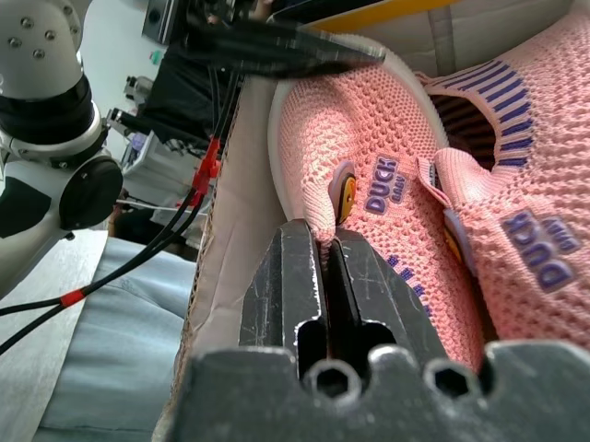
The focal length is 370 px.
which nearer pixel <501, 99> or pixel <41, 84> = pixel <501, 99>
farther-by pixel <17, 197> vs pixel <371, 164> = 4 inches
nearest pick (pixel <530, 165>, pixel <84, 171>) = pixel <530, 165>
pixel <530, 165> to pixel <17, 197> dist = 12 inches
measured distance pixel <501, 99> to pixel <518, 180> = 2 inches
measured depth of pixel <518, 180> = 5 inches
